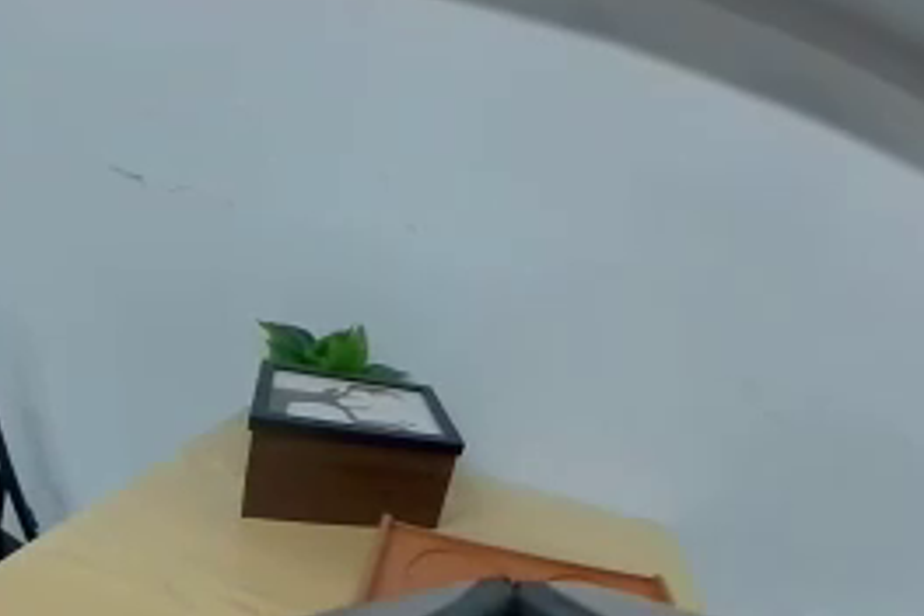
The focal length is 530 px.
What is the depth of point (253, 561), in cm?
41.6
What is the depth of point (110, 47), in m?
0.68
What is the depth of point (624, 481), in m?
0.70
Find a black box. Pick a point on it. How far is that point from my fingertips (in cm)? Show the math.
Where the fingertips would meet: at (547, 564), depth ≈ 11.0 cm
Black box: at (351, 446), depth ≈ 48.5 cm
Forward = object depth - fingertip depth = 48.5 - 11.0 = 37.5 cm
Right of the fingertips ≈ -16.1 cm
Down from the fingertips ≈ 6.5 cm
Straight-line distance = √(forward² + right² + down²) = √(37.5² + (-16.1)² + 6.5²) = 41.3 cm
